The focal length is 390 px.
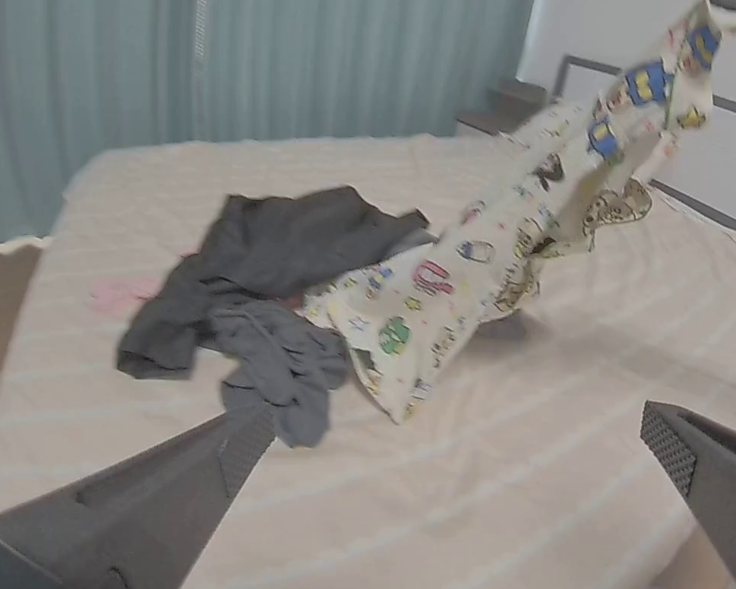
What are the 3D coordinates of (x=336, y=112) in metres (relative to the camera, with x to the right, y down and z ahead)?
(-0.161, -0.793, 1.631)

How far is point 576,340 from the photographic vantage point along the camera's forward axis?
59.9cm

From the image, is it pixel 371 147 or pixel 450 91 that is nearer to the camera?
pixel 371 147

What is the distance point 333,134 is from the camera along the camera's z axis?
5.542 feet

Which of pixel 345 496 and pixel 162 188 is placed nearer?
pixel 345 496

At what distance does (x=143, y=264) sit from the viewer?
68.6 centimetres

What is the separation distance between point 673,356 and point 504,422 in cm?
35.8

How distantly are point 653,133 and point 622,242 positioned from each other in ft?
2.52

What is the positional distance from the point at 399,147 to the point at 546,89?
1028 mm

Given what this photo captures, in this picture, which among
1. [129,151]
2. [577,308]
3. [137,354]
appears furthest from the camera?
[129,151]

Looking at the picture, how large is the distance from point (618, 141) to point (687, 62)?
0.09m

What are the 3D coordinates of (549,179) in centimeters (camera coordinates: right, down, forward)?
(16.5, -10.3, 32.3)

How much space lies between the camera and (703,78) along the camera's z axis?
0.680ft

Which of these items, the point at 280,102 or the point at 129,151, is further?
the point at 280,102

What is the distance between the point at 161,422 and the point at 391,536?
289mm

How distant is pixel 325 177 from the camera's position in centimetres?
106.7

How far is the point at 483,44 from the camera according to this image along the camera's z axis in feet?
5.59

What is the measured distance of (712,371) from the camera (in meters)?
0.52

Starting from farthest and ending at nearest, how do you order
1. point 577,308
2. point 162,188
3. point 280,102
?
1. point 280,102
2. point 162,188
3. point 577,308

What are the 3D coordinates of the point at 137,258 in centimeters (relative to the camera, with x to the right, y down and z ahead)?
(-42.8, -5.1, 69.9)

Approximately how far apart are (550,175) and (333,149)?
1075 millimetres

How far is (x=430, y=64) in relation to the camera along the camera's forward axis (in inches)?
65.73

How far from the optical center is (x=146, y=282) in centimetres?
64.1
